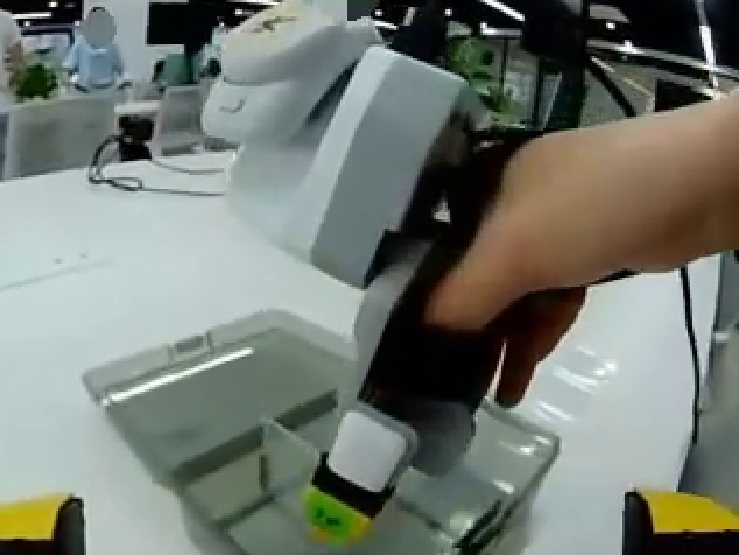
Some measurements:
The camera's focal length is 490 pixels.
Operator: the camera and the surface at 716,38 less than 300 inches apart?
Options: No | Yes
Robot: Yes
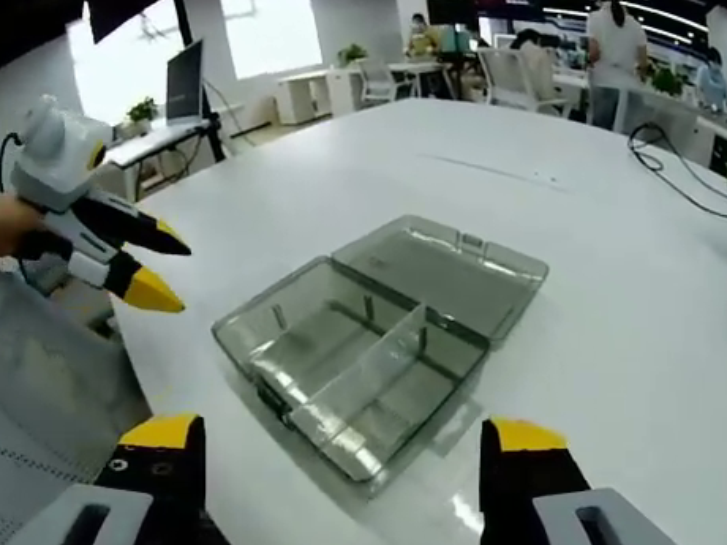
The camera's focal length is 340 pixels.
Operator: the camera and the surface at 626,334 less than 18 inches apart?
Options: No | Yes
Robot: Yes
